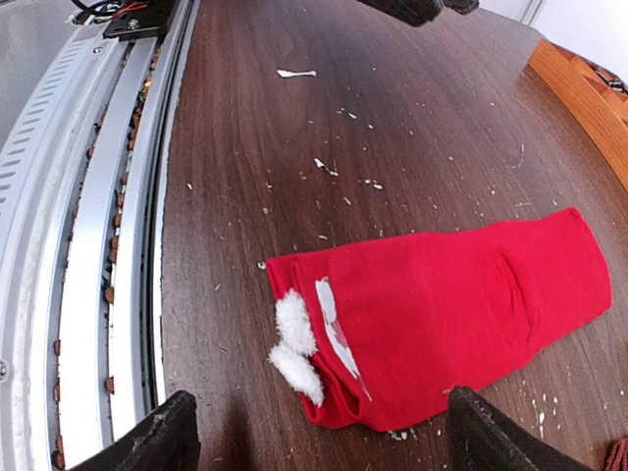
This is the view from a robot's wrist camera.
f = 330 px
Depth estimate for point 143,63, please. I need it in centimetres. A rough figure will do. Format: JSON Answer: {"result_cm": 23}
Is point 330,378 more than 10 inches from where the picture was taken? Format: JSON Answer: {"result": false}
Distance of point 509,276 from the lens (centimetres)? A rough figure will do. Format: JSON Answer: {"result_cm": 17}
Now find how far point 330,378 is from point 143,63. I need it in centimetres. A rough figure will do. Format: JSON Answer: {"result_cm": 28}
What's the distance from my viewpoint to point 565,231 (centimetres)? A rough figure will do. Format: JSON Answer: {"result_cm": 20}
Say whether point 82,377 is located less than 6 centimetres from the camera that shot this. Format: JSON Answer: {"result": false}
